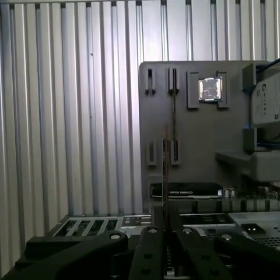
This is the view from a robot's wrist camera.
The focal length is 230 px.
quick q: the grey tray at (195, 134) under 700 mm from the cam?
Yes.
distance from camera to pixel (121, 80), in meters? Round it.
0.36 m.
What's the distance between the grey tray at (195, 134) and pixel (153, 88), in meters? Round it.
0.09 m.
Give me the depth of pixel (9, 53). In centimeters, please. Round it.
37 cm.
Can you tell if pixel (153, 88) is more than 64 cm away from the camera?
No.
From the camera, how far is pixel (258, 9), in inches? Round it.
14 in.
